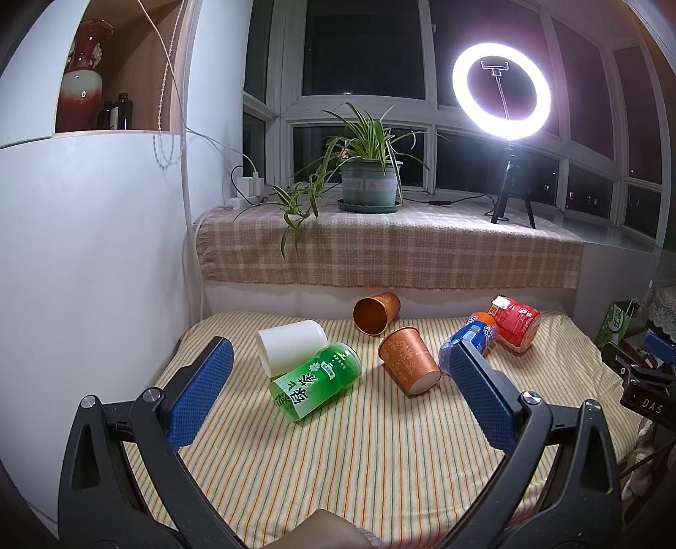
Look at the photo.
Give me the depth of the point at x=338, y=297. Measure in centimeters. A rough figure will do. About 53 cm.
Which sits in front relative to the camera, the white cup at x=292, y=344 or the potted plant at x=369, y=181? The white cup.
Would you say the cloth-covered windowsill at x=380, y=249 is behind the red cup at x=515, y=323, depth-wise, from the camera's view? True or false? True.
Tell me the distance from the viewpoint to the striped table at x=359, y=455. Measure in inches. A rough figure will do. About 9 in.
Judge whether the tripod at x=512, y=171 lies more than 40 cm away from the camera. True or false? True.
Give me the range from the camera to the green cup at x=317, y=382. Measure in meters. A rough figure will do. About 0.29 m.
